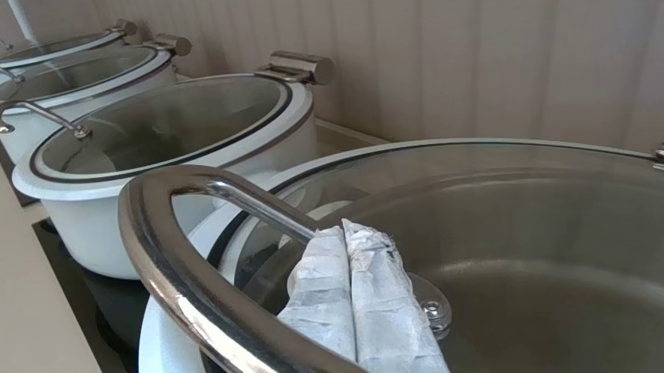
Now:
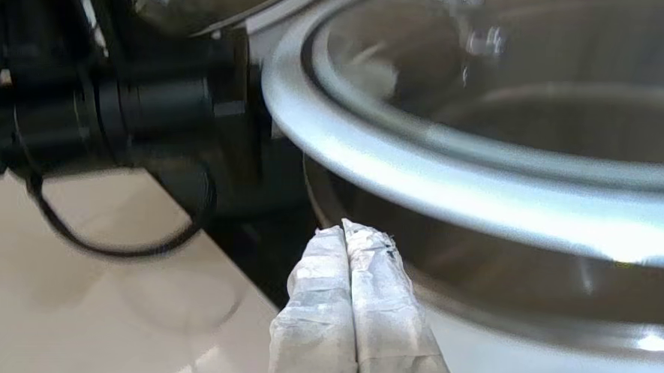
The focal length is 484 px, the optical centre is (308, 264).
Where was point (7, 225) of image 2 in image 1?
out of view
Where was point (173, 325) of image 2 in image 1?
out of view
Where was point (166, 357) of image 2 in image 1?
out of view
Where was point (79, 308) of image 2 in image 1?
out of view
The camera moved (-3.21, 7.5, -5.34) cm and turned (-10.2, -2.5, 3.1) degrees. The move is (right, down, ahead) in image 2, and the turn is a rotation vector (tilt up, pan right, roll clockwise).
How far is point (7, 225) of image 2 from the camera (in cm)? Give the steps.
In image 1: out of view, so can't triangulate
Estimated depth ≈ 53.8 cm
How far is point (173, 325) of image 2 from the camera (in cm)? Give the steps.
In image 1: out of view, so can't triangulate
Estimated depth ≈ 38.1 cm
